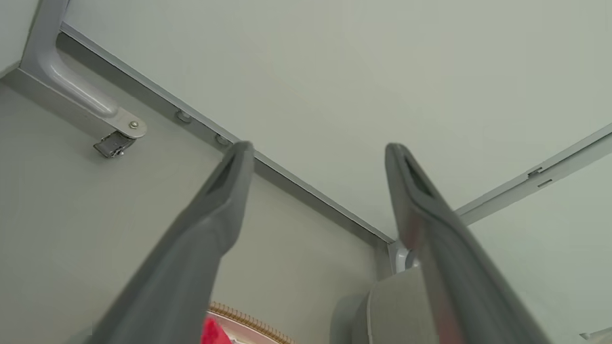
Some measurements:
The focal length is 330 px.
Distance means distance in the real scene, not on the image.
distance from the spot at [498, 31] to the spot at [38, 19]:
711 mm.
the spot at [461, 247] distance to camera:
70 mm.
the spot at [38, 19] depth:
418 mm.
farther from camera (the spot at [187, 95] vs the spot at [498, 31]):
The spot at [187, 95].
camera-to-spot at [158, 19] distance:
551 mm.
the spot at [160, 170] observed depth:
652 mm.
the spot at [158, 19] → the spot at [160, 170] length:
286 mm.
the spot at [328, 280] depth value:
813 mm.
